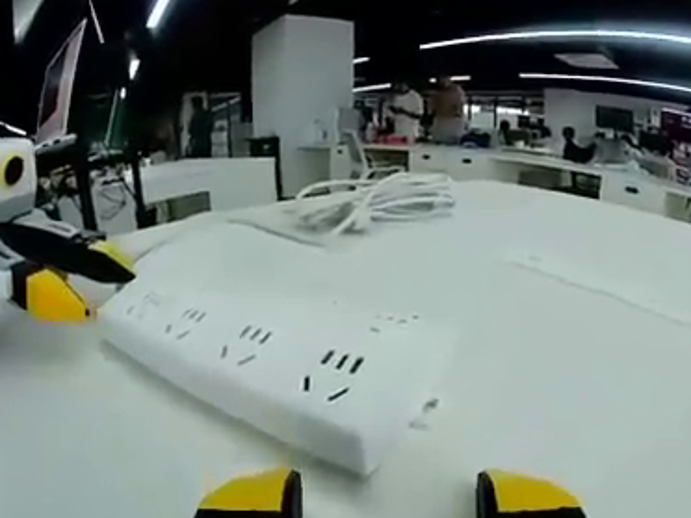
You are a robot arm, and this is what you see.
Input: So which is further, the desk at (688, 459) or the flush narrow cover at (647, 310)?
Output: the flush narrow cover
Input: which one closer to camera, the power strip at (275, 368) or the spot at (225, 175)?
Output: The power strip at (275, 368) is closer to the camera.
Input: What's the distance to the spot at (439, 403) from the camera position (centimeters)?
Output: About 15.5 cm.
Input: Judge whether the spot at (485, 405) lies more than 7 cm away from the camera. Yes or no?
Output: yes
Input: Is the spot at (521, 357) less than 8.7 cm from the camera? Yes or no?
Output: no
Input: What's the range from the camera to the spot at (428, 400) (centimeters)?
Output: Close to 15.6 cm.
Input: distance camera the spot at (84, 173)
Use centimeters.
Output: Roughly 77.5 cm from the viewpoint.
